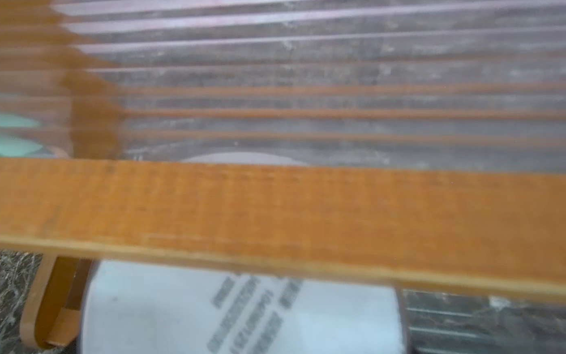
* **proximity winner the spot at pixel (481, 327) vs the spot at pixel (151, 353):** The spot at pixel (151, 353).
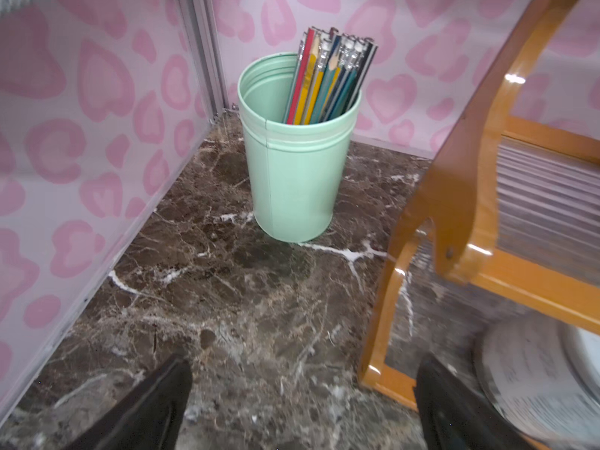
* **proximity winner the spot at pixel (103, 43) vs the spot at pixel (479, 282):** The spot at pixel (479, 282).
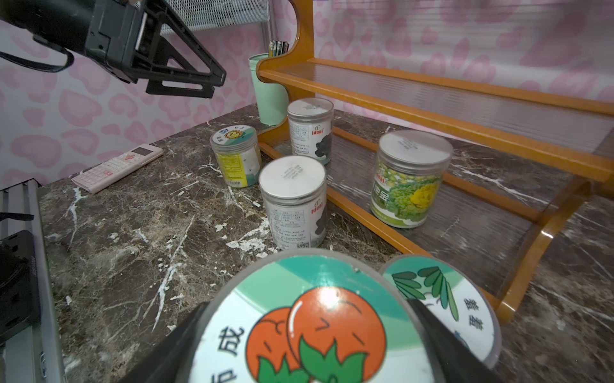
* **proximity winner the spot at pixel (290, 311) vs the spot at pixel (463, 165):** The spot at pixel (290, 311).
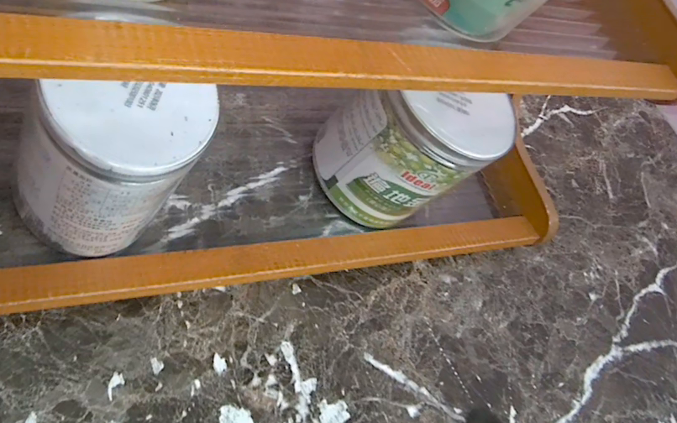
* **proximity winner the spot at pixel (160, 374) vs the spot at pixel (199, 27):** The spot at pixel (199, 27).
